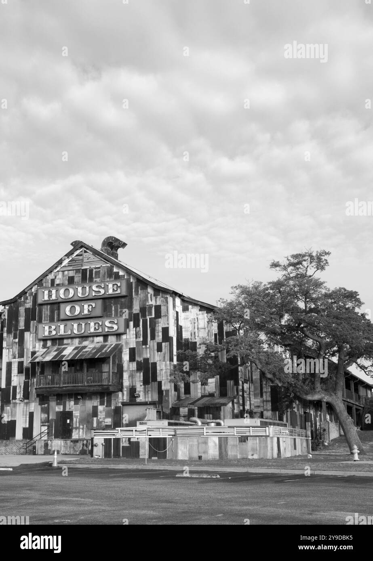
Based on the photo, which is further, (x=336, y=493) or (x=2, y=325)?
(x=2, y=325)

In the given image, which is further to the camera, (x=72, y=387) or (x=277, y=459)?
(x=72, y=387)

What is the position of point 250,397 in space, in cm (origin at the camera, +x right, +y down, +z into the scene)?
(513, 937, 4809)

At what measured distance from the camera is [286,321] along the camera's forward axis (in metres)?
40.5

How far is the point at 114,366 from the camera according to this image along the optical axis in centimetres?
4738

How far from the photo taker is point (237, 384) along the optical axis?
4634 cm

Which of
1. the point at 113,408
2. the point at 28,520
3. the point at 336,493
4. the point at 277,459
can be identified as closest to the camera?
the point at 28,520

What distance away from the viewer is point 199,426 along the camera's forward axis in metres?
34.6

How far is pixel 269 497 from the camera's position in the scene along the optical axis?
45.1 feet

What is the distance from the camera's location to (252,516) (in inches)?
414

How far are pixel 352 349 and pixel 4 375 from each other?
28.7m

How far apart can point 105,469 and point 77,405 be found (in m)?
20.7

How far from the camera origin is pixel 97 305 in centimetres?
4900

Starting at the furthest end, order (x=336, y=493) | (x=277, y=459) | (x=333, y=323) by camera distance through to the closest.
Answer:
(x=333, y=323) → (x=277, y=459) → (x=336, y=493)

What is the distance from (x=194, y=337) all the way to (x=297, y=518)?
1496 inches

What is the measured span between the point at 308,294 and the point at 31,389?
950 inches

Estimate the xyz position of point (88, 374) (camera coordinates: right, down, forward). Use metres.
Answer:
(-7.67, 7.37, 47.03)

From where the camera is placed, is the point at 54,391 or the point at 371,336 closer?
the point at 371,336

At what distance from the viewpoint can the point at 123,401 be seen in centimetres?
4609

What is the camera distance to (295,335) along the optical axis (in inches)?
1610

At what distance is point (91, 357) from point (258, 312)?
46.8ft

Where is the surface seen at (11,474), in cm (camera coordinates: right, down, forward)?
(-704, 783, 2425)

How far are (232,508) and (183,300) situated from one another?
37.7m
